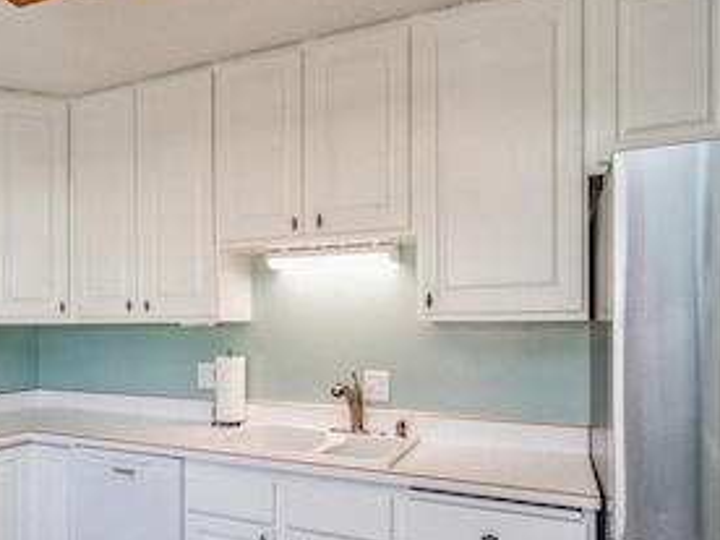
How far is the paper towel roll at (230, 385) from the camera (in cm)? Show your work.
Edges: (230, 353), (230, 426)
Real size ≈ 33.1 cm
Size in the image = 426 - 353 = 73 px
Focal length ≈ 610 px
Distance = focal length * real size / size in the image = 610 * 33.1 / 73 = 276.6 cm
